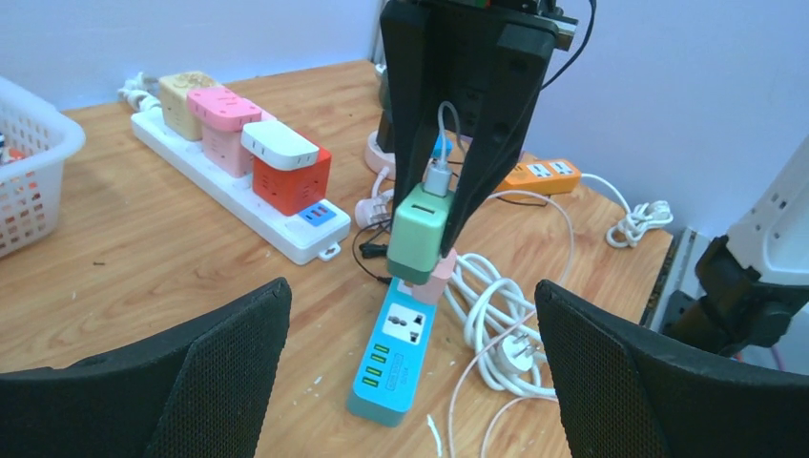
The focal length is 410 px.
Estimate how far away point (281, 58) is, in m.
0.76
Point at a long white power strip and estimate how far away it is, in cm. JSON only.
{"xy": [304, 234], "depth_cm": 42.6}
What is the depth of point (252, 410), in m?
0.11
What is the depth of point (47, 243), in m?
0.38
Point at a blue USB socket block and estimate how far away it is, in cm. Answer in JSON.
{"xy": [385, 381], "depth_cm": 32.6}
